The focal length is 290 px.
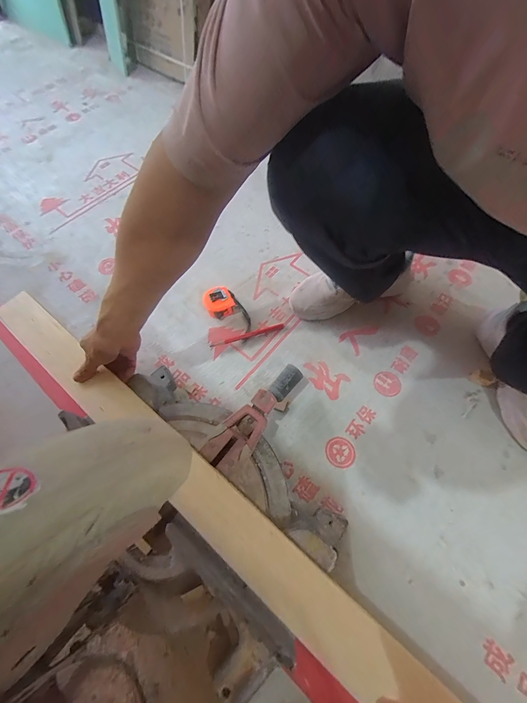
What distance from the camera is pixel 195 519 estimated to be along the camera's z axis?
14.88 inches

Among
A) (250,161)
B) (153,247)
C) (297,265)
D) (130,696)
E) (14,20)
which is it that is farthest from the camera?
(14,20)

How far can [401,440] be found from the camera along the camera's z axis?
52.7 centimetres

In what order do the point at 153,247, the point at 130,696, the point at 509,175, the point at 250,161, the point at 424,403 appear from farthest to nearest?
the point at 424,403
the point at 130,696
the point at 153,247
the point at 250,161
the point at 509,175

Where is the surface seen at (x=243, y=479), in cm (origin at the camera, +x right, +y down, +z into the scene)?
(-3.1, 19.7, 44.4)

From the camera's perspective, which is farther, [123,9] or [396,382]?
[123,9]

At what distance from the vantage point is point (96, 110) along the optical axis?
967 millimetres

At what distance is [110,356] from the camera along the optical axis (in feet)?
1.462

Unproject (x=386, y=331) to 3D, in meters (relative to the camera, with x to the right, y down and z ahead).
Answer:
(0.270, -0.043, 0.634)

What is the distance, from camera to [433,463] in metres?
0.509

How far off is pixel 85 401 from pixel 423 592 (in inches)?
23.23

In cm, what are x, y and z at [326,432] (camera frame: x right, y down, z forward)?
(11.9, 15.2, 54.2)

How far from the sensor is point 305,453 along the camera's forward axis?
20.72 inches

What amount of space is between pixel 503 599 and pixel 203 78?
2.391 feet

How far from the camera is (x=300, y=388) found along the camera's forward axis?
578mm

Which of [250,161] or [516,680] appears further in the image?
[516,680]

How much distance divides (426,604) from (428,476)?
0.589 ft

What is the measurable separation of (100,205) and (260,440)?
2.535 ft

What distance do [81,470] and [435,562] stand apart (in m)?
0.537

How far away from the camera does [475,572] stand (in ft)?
1.442

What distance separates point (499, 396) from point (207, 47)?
66.9cm

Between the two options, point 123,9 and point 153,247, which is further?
point 123,9

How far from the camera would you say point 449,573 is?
44.2 centimetres
